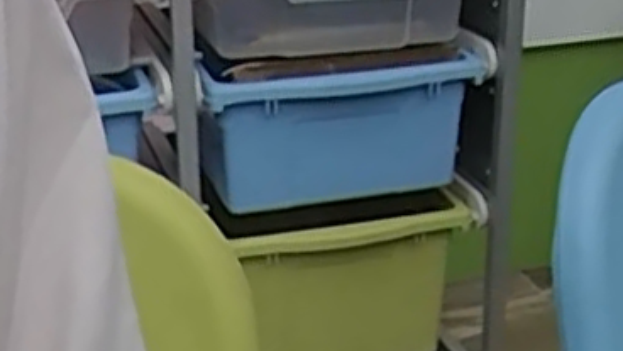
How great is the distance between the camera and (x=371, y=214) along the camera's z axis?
1143 mm

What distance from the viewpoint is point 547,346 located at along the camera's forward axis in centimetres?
160.2

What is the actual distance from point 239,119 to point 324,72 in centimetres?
9.7

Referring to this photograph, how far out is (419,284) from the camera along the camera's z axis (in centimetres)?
116.6

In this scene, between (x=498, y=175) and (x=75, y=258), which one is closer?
(x=75, y=258)

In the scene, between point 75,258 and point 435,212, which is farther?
point 435,212

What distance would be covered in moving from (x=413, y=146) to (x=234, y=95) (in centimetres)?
22.0

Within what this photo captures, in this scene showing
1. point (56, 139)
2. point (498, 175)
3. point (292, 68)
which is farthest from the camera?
point (498, 175)

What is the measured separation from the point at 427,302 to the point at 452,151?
0.190 m

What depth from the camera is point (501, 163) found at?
110.6cm

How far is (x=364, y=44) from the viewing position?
1.018 m

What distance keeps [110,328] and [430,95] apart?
76.3cm

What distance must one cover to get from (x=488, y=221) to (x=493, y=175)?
0.182 ft

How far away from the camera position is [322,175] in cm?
106.5

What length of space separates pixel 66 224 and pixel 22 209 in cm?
1.9

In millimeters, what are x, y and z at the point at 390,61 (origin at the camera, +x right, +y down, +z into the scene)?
(79, -114, 1022)

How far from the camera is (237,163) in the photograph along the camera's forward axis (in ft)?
3.305

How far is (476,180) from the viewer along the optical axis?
1129 millimetres

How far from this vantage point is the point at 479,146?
1105mm

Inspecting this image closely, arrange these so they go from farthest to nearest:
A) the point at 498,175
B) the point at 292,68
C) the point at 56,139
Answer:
the point at 498,175, the point at 292,68, the point at 56,139

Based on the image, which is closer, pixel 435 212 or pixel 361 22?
pixel 361 22

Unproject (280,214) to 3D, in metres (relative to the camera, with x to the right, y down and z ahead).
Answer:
(-0.033, 0.041, 1.072)

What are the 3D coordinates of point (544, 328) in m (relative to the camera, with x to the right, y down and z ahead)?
(0.370, 0.242, 1.641)
